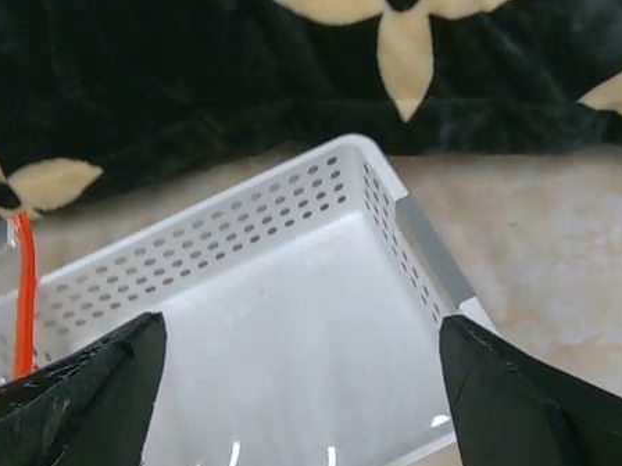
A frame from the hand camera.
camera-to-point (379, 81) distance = 382 mm
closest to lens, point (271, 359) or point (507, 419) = Point (507, 419)
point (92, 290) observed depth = 400 mm
